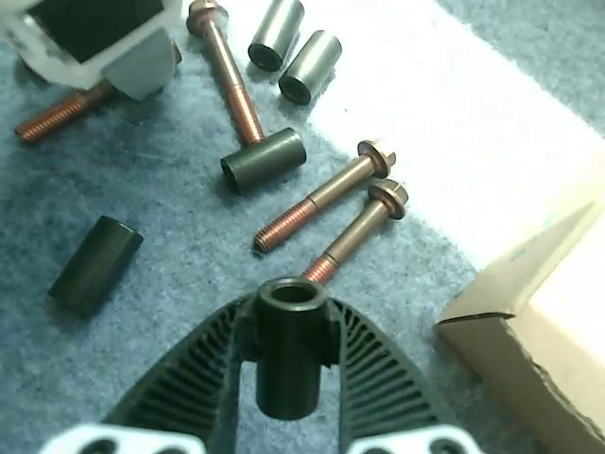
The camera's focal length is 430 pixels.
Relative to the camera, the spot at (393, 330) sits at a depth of 0.183 metres.
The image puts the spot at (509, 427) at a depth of 0.180 metres.
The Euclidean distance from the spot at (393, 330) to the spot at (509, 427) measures 0.063 metres.
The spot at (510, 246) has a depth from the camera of 0.195 metres.
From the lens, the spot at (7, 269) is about 0.162 metres away.
